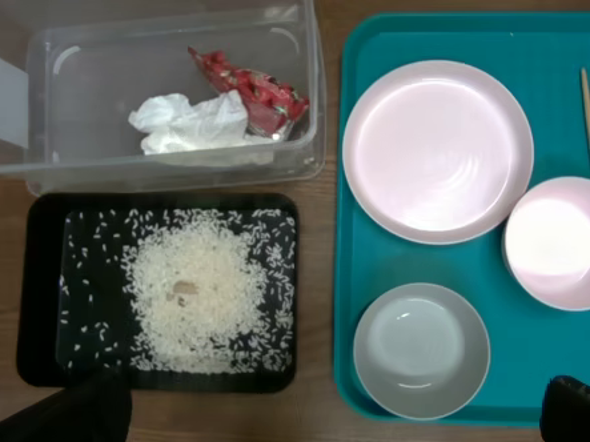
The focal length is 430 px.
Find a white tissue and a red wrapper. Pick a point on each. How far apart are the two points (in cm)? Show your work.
White tissue: pixel (184, 127), depth ≈ 41.6 cm
Red wrapper: pixel (276, 105), depth ≈ 41.0 cm
Offset across the image ≈ 9.1 cm
Depth offset = 41.6 − 41.0 = 0.6 cm
Distance = √(offset across the image² + depth offset²) = √(9.1² + 0.6²) = 9.1 cm
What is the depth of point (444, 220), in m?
0.43
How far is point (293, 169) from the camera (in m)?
0.42
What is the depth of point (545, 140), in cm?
43.8
